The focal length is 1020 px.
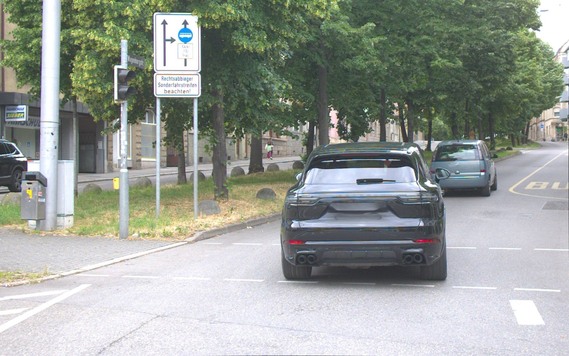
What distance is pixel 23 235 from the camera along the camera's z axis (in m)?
17.7

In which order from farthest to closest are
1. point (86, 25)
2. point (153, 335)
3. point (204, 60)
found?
point (86, 25), point (204, 60), point (153, 335)

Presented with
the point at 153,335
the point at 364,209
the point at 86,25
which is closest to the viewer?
the point at 153,335

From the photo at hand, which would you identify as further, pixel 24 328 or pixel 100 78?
pixel 100 78

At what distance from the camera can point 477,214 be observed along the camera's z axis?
22.1 metres

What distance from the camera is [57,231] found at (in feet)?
60.5

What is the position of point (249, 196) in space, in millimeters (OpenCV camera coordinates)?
(-782, 529, 24337)

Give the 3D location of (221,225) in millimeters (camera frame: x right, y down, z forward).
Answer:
(-1129, 926, 18764)

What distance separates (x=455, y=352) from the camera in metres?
8.09

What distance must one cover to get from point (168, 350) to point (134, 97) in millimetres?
9650

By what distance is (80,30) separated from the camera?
22364 millimetres

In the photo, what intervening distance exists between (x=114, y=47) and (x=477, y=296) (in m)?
10.6

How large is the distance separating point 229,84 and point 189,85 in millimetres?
2399

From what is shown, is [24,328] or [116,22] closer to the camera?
[24,328]

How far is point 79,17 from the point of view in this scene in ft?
70.4

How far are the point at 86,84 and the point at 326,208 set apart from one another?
9975mm

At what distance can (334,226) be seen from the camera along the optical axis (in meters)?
11.2

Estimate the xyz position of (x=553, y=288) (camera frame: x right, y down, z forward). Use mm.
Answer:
(3137, 1313, 11766)

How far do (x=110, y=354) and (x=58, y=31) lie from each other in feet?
37.7

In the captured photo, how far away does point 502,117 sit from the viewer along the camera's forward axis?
73.0 m

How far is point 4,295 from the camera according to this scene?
37.8ft

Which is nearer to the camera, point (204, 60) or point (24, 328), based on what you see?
point (24, 328)

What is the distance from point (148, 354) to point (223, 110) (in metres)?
14.3
